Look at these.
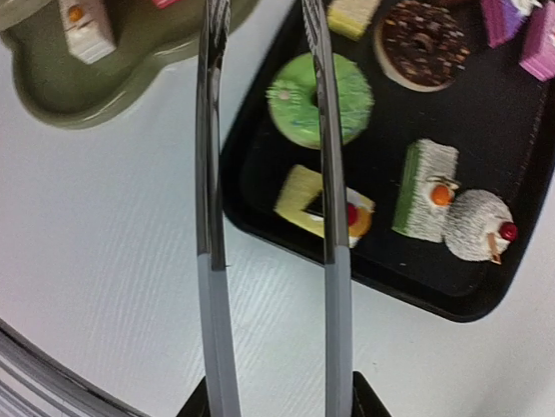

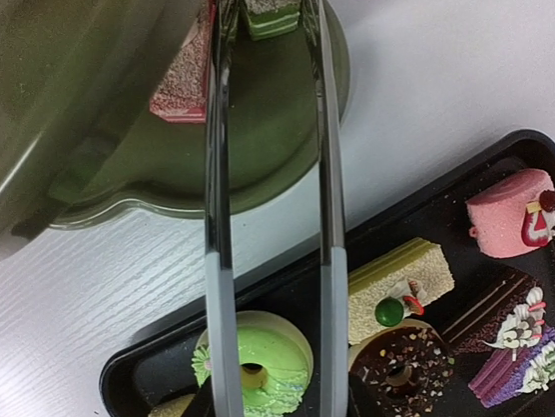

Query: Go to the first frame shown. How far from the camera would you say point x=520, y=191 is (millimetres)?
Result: 236 millimeters
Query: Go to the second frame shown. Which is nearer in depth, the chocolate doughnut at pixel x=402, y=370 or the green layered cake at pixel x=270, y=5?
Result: the green layered cake
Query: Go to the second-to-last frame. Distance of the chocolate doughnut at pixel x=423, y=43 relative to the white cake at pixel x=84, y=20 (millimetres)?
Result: 246 millimeters
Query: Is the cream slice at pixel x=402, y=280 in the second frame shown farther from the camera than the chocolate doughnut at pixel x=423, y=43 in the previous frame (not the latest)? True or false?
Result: false
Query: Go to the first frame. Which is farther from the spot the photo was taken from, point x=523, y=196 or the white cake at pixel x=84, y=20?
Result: point x=523, y=196
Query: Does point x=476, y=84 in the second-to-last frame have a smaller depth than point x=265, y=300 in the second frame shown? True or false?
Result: false
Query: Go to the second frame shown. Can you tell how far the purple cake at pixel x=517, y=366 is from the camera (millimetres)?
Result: 175 millimeters
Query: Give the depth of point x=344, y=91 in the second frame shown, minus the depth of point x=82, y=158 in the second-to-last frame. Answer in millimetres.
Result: -68 millimeters
